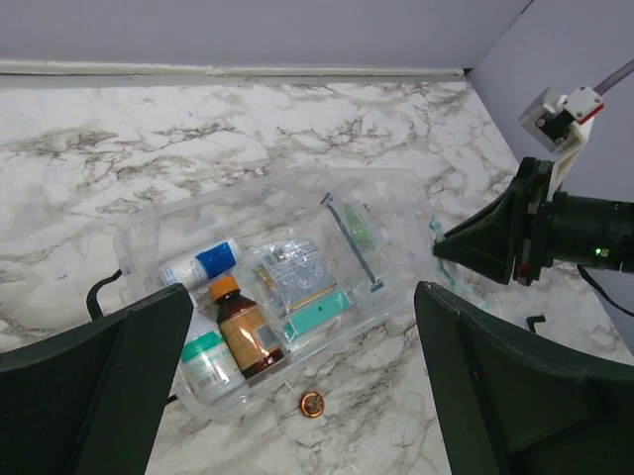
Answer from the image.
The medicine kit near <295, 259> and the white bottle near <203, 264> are ten centimetres apart.
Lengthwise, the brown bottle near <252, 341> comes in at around ten centimetres.
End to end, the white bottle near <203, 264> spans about eight centimetres.
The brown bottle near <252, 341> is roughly four centimetres across.
